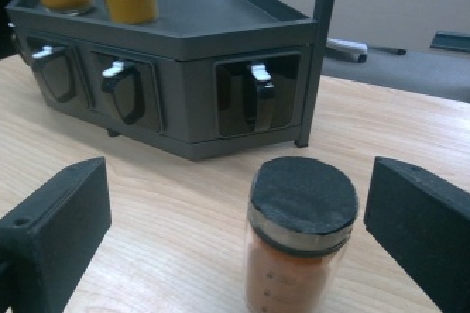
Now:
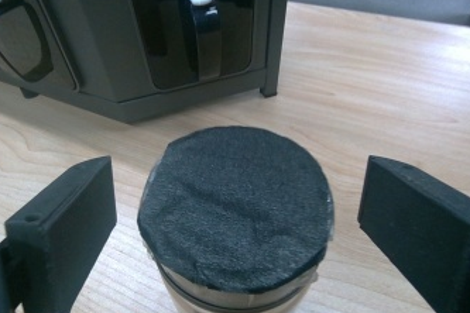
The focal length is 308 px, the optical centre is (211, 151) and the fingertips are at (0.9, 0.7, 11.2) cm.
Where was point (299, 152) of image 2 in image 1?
[338, 172]
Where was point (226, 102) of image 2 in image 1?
[268, 149]
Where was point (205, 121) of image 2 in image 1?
[252, 163]
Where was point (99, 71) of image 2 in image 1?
[181, 117]
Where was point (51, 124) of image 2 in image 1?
[131, 158]
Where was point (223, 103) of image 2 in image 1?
[266, 150]
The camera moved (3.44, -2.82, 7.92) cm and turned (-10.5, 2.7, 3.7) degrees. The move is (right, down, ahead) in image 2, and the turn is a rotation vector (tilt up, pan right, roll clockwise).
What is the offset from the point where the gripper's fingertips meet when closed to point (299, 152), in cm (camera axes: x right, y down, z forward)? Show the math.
Match in image 1: (338, 172)
Lens distortion: small
Corrected for the turn = (338, 172) rotated by (10.5, -2.7, -3.7) degrees = (321, 108)
Parallax in y = 108 − 152 = -44 px
Pixels from centre = 108 − 151 = -43 px
Depth = (focal length × move down − pixels from centre × move ahead) ÷ parallax = (308 × (-2.82) − (-43) × 7.92) ÷ (-44) = (-868.56 − (-340.56)) ÷ (-44) = -528 ÷ (-44) = 12.0 cm
Right of the camera = (x − centre x) × depth ÷ focal length = (299 − 211) × 12.0 ÷ 308 = 3.4 cm
Down from the camera = (y − centre y) × depth ÷ focal length = (152 − 151) × 12.0 ÷ 308 = 0.0 cm
From the fingertips = (right, down, depth) − fingertips = (3.4, 0.0, 12.0) − (0.9, 0.7, 11.2) = (2.5, -0.7, 0.8) cm
Is that point where the fingertips would close? maybe
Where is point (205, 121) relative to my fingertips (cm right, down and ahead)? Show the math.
Match in image 1: (252, 163)
Lens distortion: small
Corrected for the turn = (252, 163) rotated by (10.5, -2.7, -3.7) degrees = (236, 104)
Parallax in x = 236 − 205 = 31 px
Pixels from centre = 236 − 211 = 25 px
Depth = (focal length × move right − pixels from centre × move ahead) ÷ parallax = (308 × 3.44 − 25 × 7.92) ÷ 31 = (1059.52 − 198) ÷ 31 = 861.52 ÷ 31 = 27.8 cm
Right of the camera = (x − centre x) × depth ÷ focal length = (205 − 211) × 27.8 ÷ 308 = -0.5 cm
Down from the camera = (y − centre y) × depth ÷ focal length = (121 − 151) × 27.8 ÷ 308 = -2.7 cm
From the fingertips = (right, down, depth) − fingertips = (-0.5, -2.7, 27.8) − (0.9, 0.7, 11.2) = (-1.4, -3.4, 16.6) cm
Is that point where the fingertips would close? no
